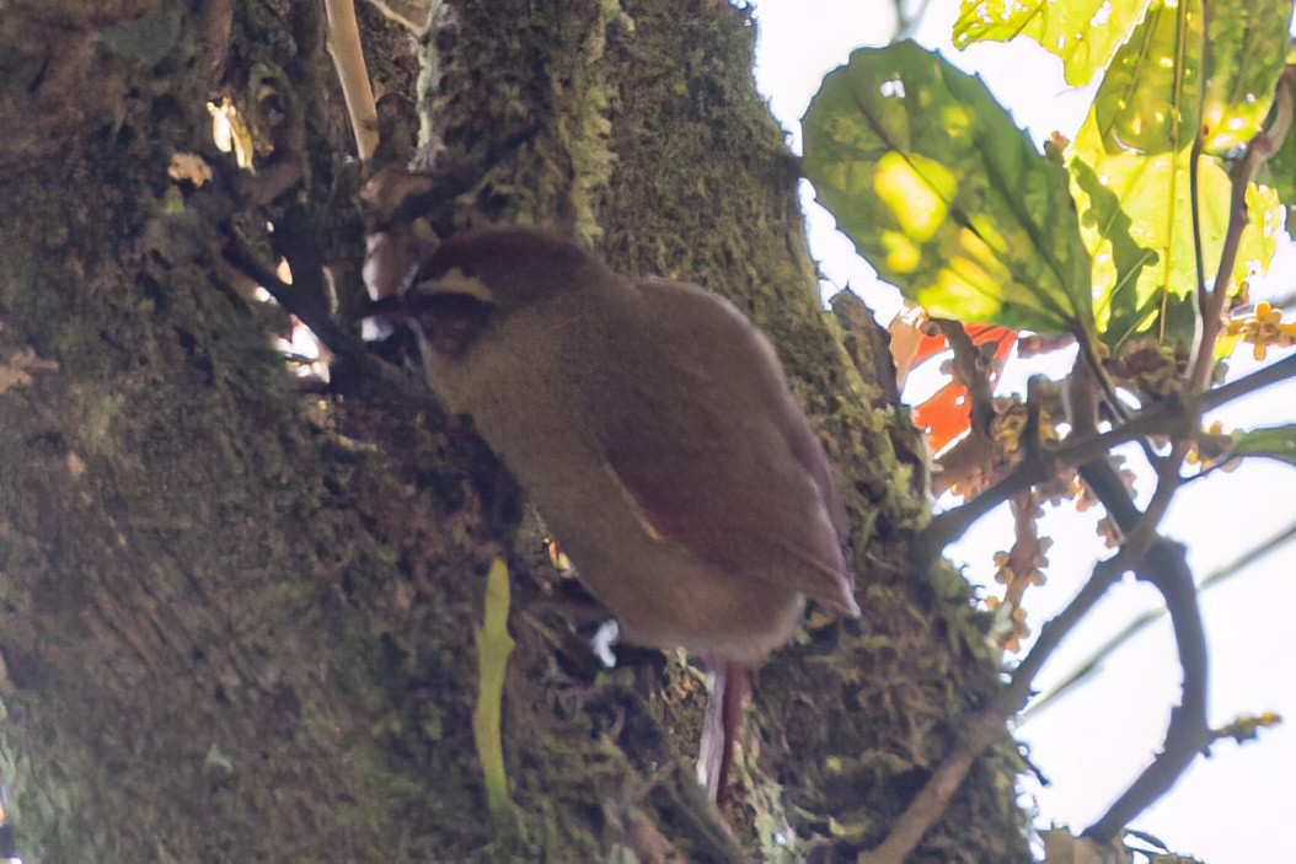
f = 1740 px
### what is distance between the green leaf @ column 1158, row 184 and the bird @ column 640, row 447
Approximately 6 inches

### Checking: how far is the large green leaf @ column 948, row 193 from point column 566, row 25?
Approximately 4 inches

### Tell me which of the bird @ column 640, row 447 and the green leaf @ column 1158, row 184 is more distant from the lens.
The green leaf

